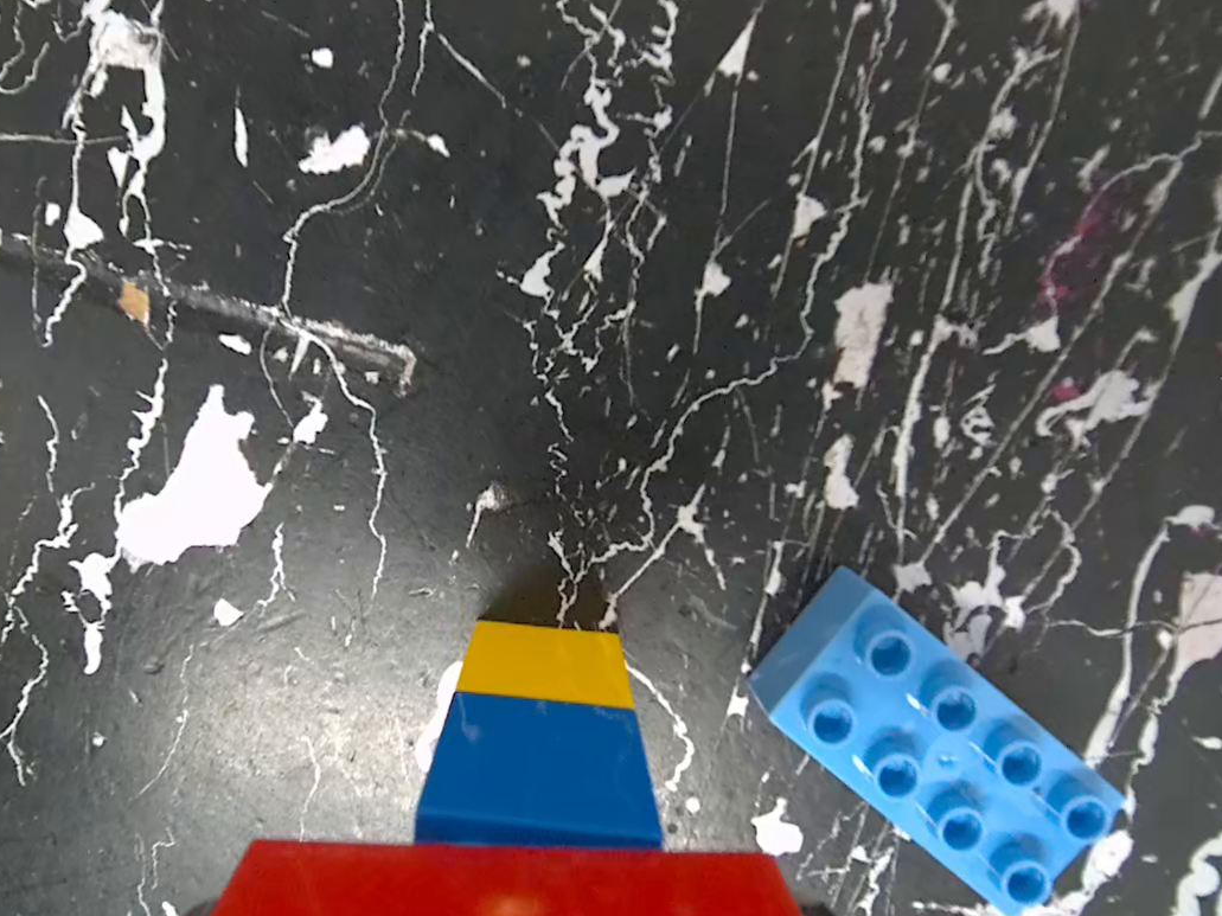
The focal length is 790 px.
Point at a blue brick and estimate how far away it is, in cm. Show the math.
Location: (871, 694)
Edge pixels: (879, 810), (988, 681)
Size in pixels = sqrt((988 - 879)**2 + (810 - 681)**2) = 169 px
Physical size ~ 3.1 cm
Distance from the camera = focal length * physical size / size in pixels = 790 * 3.1 / 169 = 14.5 cm
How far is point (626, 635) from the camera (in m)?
0.174
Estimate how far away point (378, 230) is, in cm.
16.5
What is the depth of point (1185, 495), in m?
0.164
